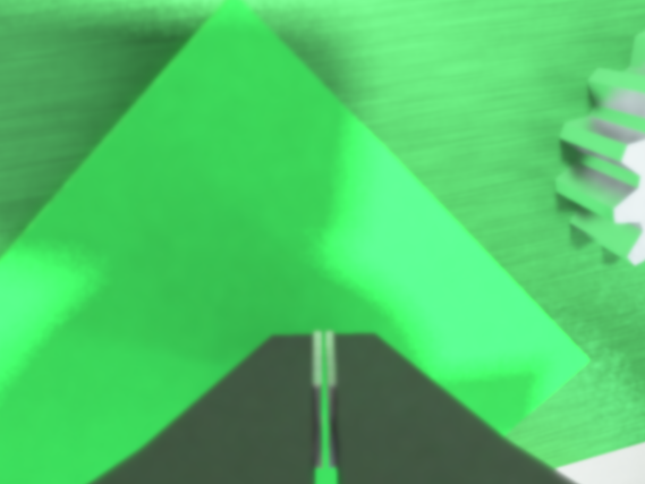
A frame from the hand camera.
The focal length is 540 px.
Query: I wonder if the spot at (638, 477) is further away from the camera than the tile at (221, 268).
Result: Yes.
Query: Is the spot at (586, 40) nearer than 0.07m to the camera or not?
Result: No.
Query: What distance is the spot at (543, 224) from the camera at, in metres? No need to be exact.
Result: The spot at (543, 224) sits about 0.11m away.
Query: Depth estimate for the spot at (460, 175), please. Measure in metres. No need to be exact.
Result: Estimated at 0.10m.
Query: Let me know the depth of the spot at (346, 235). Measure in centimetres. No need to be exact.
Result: It's roughly 9cm from the lens.
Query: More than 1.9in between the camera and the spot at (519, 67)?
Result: Yes.
